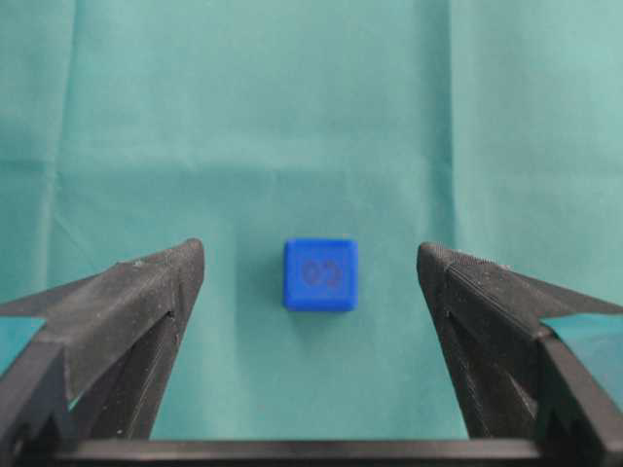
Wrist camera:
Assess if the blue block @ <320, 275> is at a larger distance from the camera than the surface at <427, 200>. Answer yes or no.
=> no
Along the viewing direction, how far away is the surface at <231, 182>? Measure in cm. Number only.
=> 37.9
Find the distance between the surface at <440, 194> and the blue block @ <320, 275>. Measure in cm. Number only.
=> 10.5
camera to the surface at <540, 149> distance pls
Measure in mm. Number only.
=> 384
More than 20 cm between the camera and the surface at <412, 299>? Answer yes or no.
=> yes
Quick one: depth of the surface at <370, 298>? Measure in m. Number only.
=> 0.368
